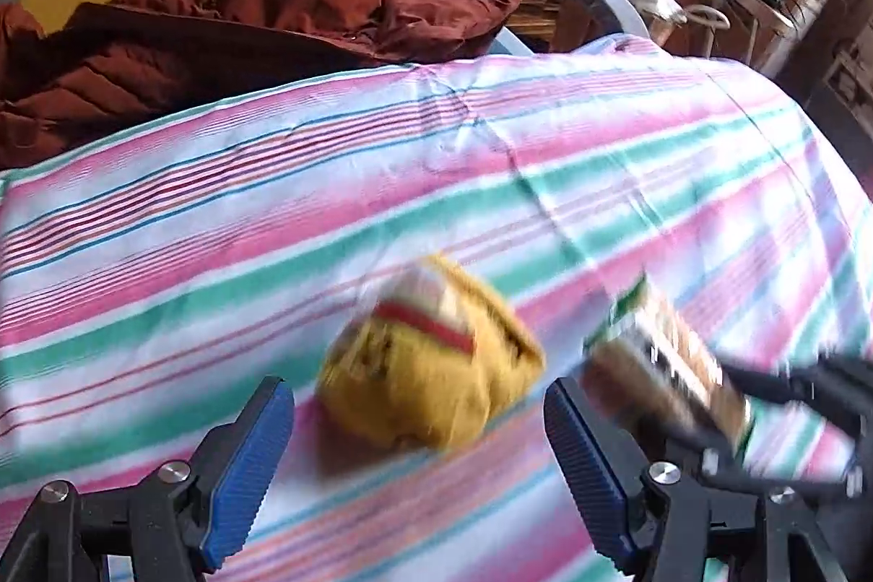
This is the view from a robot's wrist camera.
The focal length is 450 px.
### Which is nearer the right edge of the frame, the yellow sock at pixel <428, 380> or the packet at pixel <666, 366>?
The packet.

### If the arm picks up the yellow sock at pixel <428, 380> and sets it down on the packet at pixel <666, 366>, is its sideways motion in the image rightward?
Yes.

